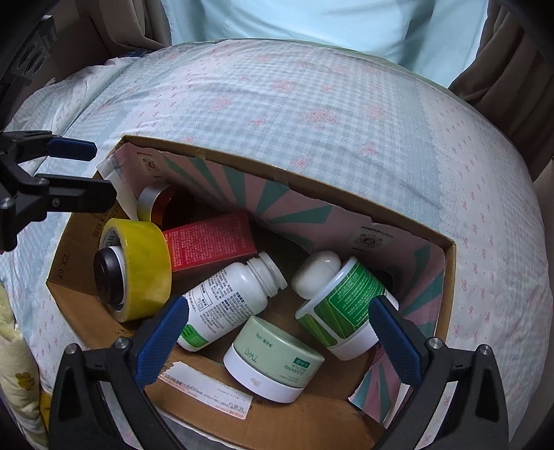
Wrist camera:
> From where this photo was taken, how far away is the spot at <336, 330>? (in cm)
13.0cm
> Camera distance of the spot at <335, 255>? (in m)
0.160m
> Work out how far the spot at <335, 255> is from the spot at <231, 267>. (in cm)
8.4cm
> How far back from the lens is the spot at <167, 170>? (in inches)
7.0in
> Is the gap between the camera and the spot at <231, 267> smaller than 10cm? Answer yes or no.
no
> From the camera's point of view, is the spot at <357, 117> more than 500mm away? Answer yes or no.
no
